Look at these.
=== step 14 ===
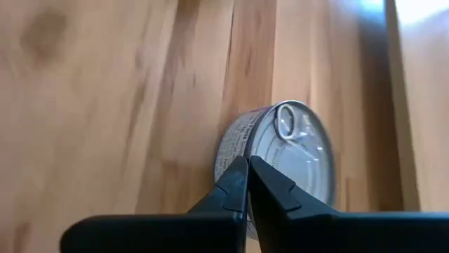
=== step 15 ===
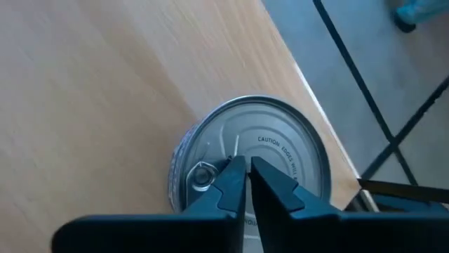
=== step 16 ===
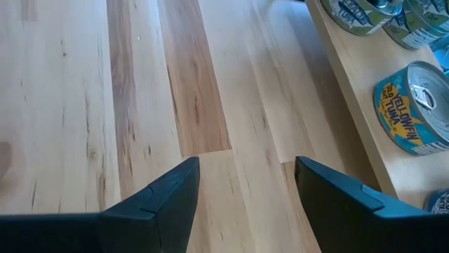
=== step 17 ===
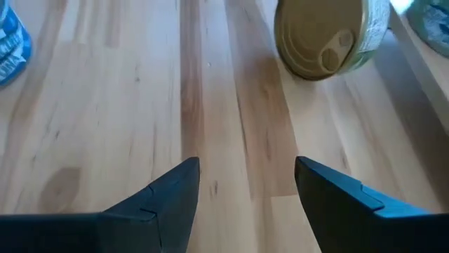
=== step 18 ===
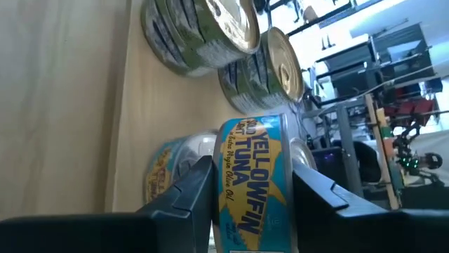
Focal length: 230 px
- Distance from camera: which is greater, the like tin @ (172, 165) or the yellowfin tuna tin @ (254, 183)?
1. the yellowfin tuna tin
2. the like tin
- 2
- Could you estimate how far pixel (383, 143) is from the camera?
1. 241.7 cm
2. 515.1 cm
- 1
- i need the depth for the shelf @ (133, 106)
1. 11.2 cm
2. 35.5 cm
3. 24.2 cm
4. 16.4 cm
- 4
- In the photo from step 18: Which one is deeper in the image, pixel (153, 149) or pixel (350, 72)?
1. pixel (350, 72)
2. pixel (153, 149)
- 1
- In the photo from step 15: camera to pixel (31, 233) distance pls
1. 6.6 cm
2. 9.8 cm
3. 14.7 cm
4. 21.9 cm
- 2
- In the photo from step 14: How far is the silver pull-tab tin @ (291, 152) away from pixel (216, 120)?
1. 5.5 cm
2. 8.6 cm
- 1
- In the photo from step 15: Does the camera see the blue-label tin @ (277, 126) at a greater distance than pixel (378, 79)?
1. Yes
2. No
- 2
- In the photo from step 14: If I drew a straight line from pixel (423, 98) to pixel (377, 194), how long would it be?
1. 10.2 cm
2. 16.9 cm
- 1
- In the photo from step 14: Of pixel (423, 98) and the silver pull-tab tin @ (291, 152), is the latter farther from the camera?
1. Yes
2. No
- 2
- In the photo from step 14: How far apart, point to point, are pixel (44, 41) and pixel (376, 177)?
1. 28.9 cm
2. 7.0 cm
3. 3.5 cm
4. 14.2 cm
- 1
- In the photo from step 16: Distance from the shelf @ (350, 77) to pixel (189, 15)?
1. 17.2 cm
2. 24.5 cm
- 1
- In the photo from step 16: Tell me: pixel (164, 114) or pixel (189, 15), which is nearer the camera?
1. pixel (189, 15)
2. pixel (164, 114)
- 2
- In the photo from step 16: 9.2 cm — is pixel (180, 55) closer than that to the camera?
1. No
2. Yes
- 1
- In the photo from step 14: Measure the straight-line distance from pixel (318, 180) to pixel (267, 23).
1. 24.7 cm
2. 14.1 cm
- 2
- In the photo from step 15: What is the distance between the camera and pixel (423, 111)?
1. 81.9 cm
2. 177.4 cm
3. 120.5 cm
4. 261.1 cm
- 2
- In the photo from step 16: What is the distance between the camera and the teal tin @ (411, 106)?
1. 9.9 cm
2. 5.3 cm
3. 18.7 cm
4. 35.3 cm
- 3
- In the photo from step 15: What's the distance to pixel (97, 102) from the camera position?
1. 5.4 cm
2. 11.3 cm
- 2
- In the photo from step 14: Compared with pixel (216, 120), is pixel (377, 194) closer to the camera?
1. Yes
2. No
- 2
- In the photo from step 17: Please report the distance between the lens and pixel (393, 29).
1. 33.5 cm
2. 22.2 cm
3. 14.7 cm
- 2
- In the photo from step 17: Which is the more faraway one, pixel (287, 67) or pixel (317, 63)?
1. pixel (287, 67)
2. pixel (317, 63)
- 1
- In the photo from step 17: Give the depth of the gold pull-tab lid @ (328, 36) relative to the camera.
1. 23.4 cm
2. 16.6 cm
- 2
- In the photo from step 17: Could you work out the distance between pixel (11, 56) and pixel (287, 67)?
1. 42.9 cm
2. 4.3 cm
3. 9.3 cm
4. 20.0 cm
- 4
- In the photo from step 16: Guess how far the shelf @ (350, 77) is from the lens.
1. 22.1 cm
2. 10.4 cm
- 1
